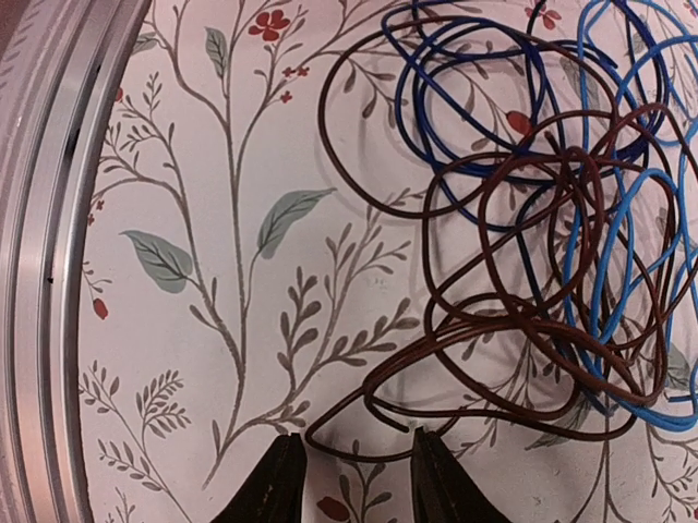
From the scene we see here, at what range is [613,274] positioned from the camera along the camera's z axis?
0.311ft

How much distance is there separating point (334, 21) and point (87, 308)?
0.138m

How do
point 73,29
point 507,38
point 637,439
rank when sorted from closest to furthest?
point 637,439 < point 507,38 < point 73,29

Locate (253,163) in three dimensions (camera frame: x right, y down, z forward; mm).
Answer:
(-30, -30, 111)

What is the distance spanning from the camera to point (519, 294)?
9.8 cm

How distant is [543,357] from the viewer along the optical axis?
9.5 centimetres

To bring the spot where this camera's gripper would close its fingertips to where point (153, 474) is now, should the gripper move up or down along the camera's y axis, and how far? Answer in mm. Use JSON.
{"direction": "down", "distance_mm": 23}

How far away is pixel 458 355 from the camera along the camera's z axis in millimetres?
98

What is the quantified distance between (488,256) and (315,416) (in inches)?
2.57

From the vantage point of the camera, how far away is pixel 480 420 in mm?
95

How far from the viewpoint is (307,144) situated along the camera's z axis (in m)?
0.110

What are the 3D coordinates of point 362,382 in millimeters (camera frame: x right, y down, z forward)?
(3, 35, 100)

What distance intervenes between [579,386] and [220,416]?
109 mm

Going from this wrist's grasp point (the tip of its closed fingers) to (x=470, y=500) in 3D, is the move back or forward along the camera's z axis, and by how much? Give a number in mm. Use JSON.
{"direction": "back", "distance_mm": 34}

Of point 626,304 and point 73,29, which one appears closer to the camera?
point 626,304

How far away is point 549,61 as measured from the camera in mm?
105

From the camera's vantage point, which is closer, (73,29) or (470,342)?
(470,342)

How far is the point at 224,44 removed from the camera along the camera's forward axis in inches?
4.68

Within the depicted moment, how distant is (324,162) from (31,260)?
0.133 metres

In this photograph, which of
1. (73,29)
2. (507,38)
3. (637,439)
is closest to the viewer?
(637,439)

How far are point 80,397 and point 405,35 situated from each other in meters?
0.178

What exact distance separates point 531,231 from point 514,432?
0.059 metres

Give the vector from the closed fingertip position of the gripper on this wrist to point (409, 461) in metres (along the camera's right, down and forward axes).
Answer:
(0.016, 0.006, 0.002)

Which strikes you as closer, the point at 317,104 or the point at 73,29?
the point at 317,104

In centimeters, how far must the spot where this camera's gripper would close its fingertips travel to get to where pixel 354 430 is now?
0.6

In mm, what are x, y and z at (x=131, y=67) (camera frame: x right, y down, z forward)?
(-93, -81, 124)

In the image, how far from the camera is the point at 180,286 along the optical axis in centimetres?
10.9
